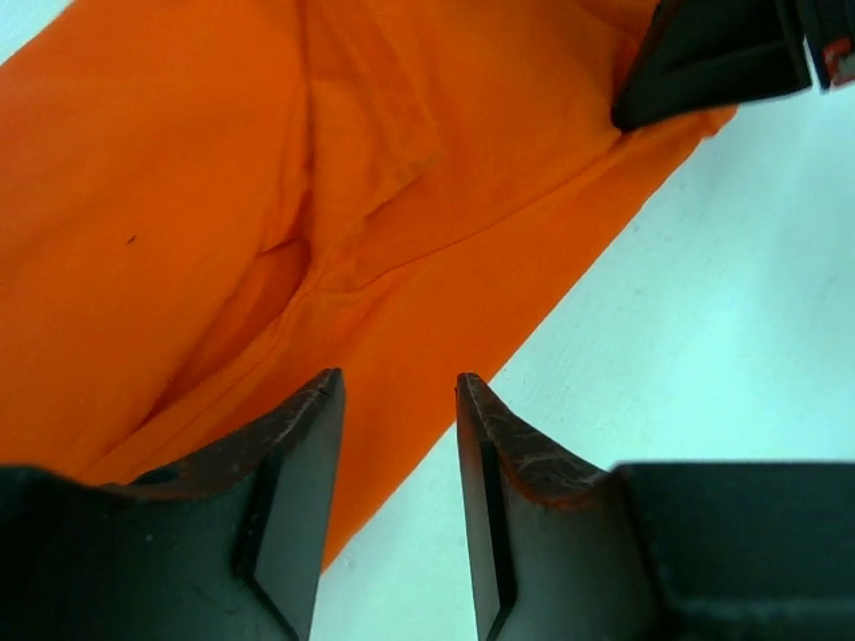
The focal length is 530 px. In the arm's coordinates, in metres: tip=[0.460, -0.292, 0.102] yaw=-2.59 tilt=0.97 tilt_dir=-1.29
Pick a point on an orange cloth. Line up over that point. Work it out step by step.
Orange cloth: at (259, 194)
Where the gripper would land: (339, 371)
Offset right in the picture ≈ -0.034 m
Offset up in the picture ≈ 0.069 m
Picture right, in the arm's axes = (cos(yaw), sin(yaw)) = (cos(-2.59), sin(-2.59)) = (-0.852, -0.524)
Picture up, in the arm's axes = (-sin(yaw), cos(yaw)) = (0.524, -0.852)
Move = offset right · picture right + offset up · picture up = -0.034 · (-0.852, -0.524) + 0.069 · (0.524, -0.852) = (0.065, -0.041) m
Target = tip + move = (0.460, -0.292) + (0.065, -0.041) = (0.525, -0.333) m
Length of the move = √(0.065² + (-0.041)²) = 0.077 m
Lined up already (within 0.02 m)? 0.077 ≥ 0.02, so no
